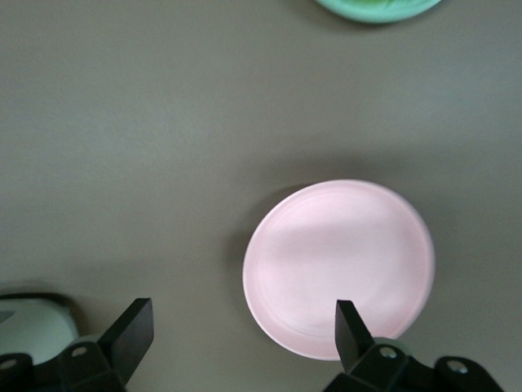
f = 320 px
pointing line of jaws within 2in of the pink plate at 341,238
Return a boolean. False
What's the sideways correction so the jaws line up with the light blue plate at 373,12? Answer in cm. In the left-right direction, the light blue plate at 373,12 is displaced from the claw by 11.7cm to the right.
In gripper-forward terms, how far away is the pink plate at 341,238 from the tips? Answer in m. In the pointing direction, the distance still to close between the jaws and the pink plate at 341,238 is 0.186m.
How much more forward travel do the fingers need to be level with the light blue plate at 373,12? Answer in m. The fingertips would draw level with the light blue plate at 373,12 after a forward move of 0.160m.
